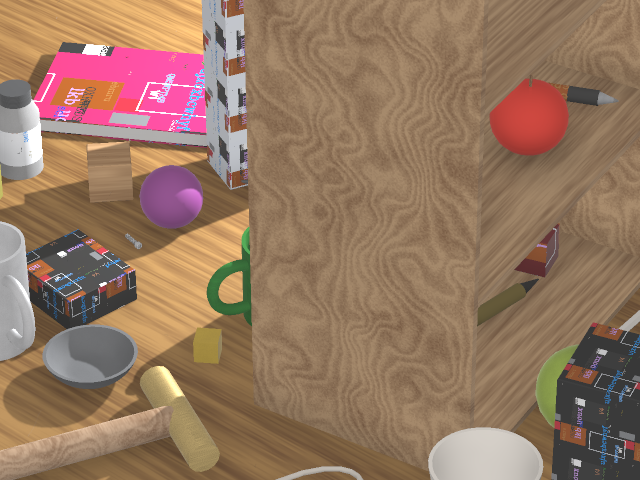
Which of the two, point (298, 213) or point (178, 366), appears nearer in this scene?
point (298, 213)

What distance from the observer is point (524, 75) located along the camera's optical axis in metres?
1.944

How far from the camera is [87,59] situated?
2.597m

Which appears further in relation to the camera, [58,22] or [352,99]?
[58,22]

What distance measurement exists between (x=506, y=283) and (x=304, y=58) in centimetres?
42.4

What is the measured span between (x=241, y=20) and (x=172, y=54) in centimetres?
27.5

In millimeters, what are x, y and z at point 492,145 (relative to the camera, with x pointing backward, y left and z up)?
(-2173, -141, 77)

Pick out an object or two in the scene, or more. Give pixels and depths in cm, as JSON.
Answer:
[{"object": "bottle", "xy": [19, 132], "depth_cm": 242.2}, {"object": "hammer", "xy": [122, 434], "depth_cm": 211.6}]

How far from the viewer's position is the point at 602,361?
1915 millimetres

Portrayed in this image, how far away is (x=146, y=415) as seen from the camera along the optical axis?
6.982ft

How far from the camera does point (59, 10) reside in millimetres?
2705

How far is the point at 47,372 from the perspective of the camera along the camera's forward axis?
221.6 cm

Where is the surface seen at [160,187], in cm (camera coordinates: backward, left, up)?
(-235.1, 14.1, 4.6)

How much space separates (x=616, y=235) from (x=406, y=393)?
345 millimetres

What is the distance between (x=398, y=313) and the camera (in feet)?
6.687

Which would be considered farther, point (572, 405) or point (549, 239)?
point (549, 239)

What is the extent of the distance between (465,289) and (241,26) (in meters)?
0.457

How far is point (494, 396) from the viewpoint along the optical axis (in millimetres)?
2176
